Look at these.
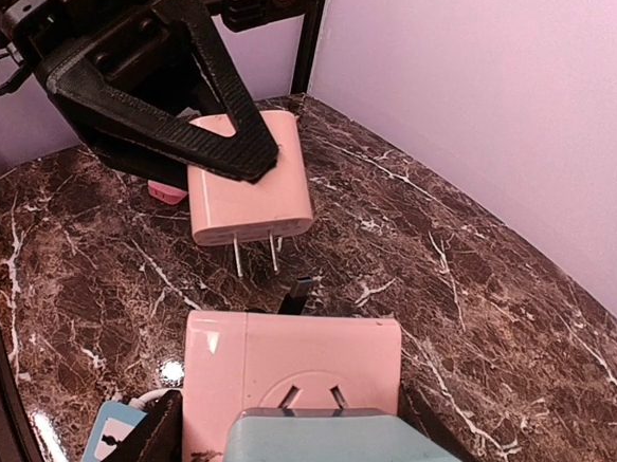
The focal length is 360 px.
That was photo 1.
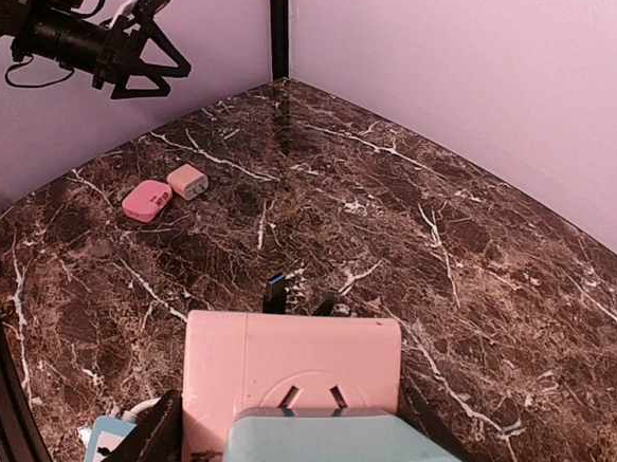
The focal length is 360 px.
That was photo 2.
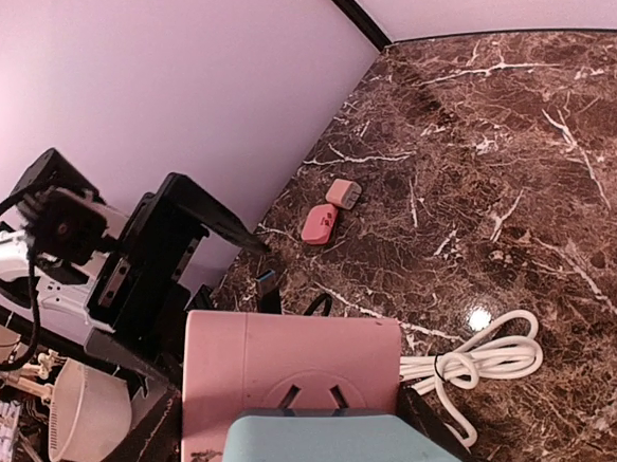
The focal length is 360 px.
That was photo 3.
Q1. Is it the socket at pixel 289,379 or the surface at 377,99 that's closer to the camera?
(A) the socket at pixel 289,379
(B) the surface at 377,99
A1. (A)

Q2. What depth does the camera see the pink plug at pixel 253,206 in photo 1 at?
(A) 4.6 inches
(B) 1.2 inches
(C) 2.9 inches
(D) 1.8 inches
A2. (A)

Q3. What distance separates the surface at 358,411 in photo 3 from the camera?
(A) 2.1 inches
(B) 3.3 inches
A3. (B)

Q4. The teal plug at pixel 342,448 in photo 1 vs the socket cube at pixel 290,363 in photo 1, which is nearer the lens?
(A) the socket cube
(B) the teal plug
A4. (B)

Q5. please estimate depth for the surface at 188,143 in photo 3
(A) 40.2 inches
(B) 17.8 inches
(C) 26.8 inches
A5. (C)

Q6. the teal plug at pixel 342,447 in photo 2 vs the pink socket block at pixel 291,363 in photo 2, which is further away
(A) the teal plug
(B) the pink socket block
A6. (B)

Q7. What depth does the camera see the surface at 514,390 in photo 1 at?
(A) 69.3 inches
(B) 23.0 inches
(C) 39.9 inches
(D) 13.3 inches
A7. (D)

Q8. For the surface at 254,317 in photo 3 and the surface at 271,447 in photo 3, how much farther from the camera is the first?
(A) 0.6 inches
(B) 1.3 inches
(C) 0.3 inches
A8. (B)

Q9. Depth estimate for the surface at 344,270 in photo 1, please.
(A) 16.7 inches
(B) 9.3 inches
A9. (A)

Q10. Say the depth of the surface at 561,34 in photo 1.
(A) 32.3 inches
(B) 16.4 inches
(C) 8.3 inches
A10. (B)

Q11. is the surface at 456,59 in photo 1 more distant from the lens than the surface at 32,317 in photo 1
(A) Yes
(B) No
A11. (A)

